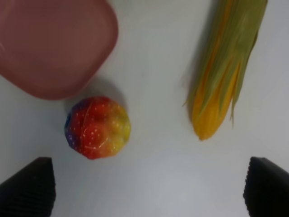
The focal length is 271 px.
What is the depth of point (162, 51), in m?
0.279
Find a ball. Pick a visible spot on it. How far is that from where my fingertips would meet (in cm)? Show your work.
Where the fingertips would meet: pixel (154, 180), depth ≈ 12.0 cm
Ball: pixel (97, 127), depth ≈ 25.4 cm
Ahead = object depth − fingertip depth = 25.4 − 12.0 = 13.4 cm
Right of the fingertips ≈ -4.8 cm
Down from the fingertips ≈ -1.5 cm
Total distance = √(ahead² + right² + down²) = √(13.4² + (-4.8)² + (-1.5)²) = 14.3 cm
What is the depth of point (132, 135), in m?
0.296
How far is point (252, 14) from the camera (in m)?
0.235
